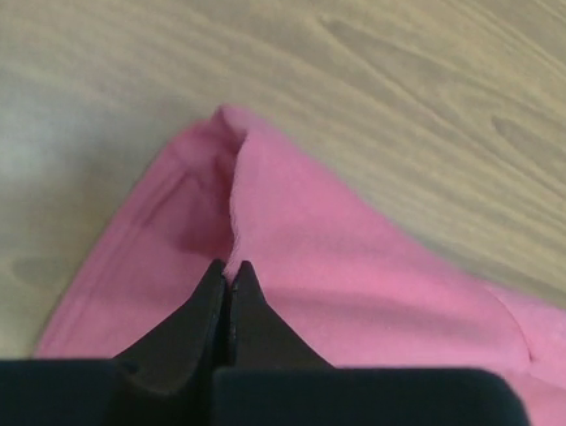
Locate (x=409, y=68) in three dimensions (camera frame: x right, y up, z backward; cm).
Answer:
(7.0, 8.0, -28.6)

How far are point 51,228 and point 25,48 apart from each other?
0.258ft

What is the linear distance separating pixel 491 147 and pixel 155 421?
0.30 metres

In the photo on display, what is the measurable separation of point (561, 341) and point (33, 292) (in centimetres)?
29.4

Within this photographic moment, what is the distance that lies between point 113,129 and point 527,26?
0.25 m

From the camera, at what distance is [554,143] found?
1.081ft

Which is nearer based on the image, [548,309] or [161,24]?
[161,24]

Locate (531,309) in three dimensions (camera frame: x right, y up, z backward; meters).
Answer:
(0.149, -0.058, -0.313)

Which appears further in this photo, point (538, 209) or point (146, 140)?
point (538, 209)

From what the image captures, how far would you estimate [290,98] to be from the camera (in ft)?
0.85

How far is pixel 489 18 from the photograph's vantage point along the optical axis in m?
0.30

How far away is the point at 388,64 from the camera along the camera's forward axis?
280 mm

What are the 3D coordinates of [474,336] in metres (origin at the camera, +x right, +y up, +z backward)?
(0.103, -0.067, -0.282)

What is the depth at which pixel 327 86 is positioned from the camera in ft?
0.88

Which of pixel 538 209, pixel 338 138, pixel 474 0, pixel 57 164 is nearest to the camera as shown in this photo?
pixel 57 164

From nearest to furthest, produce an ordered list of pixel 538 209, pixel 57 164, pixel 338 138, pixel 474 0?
pixel 57 164, pixel 338 138, pixel 474 0, pixel 538 209

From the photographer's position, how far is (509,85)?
12.33 inches

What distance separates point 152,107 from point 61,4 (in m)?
0.06

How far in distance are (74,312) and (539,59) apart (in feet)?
0.99

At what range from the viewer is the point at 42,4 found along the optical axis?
21.3 cm

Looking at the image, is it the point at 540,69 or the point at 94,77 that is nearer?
the point at 94,77

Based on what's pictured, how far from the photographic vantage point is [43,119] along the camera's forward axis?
21.6cm

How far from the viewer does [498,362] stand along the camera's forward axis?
0.30 meters
